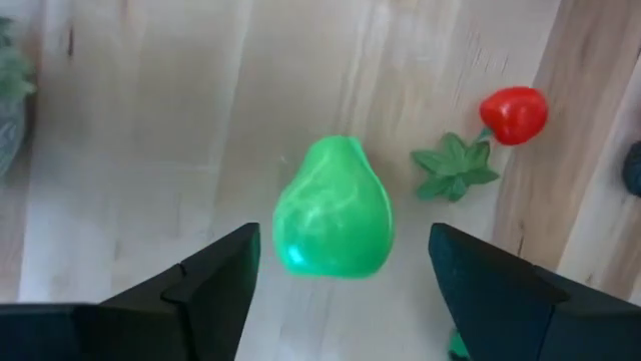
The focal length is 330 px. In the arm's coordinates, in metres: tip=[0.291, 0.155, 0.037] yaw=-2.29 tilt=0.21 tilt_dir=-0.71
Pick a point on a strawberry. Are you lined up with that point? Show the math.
Strawberry: pixel (513, 113)
Going straight down, the gripper lands at: (351, 235)
Offset right in the picture ≈ 0.071 m
Offset up in the picture ≈ 0.045 m
Picture right, in the arm's axes = (cos(yaw), sin(yaw)) = (cos(-2.29), sin(-2.29)) = (-0.659, -0.752)
Picture up, in the arm's axes = (-sin(yaw), cos(yaw)) = (0.752, -0.659)
Move = offset right × picture right + offset up × picture up = 0.071 × (-0.659, -0.752) + 0.045 × (0.752, -0.659) = (-0.013, -0.083) m
Target = tip + move = (0.291, 0.155) + (-0.013, -0.083) = (0.278, 0.072) m
Length of the move = √((-0.013)² + (-0.083)²) = 0.084 m
Lined up (within 0.02 m)? 0.084 ≥ 0.02, so no
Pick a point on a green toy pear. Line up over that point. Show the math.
Green toy pear: pixel (335, 210)
Going straight down, the gripper lands at: (351, 235)
Offset right in the picture ≈ -0.005 m
Offset up in the picture ≈ 0.009 m
Picture right, in the arm's axes = (cos(yaw), sin(yaw)) = (cos(-2.29), sin(-2.29)) = (-0.659, -0.752)
Picture up, in the arm's axes = (-sin(yaw), cos(yaw)) = (0.752, -0.659)
Move = offset right × picture right + offset up × picture up = -0.005 × (-0.659, -0.752) + 0.009 × (0.752, -0.659) = (0.010, -0.002) m
Target = tip + move = (0.291, 0.155) + (0.010, -0.002) = (0.301, 0.153) m
Length of the move = √(0.010² + (-0.002)²) = 0.010 m
Lined up to begin with (within 0.02 m)? 0.010 < 0.02, so yes
